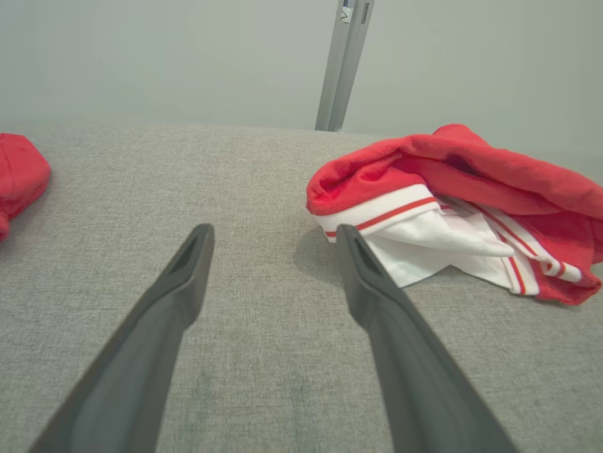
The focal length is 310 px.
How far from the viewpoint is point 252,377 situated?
155 millimetres

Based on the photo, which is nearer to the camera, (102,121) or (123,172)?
(123,172)

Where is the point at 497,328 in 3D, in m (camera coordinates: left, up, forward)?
(-0.121, -0.063, 0.202)

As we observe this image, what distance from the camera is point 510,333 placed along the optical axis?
20.2 centimetres

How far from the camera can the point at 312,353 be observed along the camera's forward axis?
16.9 centimetres

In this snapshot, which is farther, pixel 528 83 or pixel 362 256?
pixel 528 83

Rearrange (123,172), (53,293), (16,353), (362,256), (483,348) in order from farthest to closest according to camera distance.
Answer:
(123,172)
(483,348)
(53,293)
(16,353)
(362,256)

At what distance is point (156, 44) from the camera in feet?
1.79

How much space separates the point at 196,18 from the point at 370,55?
1.176ft

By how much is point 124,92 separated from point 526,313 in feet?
2.38

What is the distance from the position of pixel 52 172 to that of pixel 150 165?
0.281 feet

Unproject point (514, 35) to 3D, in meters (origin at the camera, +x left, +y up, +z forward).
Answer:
(-0.449, 0.402, 0.658)

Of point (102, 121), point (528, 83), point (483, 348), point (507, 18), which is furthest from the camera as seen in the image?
point (528, 83)

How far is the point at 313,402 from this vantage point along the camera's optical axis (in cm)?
15.3

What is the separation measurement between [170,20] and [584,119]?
1019 mm

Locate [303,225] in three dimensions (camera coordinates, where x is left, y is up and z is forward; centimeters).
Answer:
(-0.2, 0.1, 24.1)

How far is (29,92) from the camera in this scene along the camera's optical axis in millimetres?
555

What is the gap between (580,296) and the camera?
218 millimetres

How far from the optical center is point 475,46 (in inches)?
26.06

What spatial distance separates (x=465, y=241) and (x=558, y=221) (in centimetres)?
9.9

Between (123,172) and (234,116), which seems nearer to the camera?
(123,172)

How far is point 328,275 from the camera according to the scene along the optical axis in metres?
0.21

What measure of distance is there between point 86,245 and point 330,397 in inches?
7.01
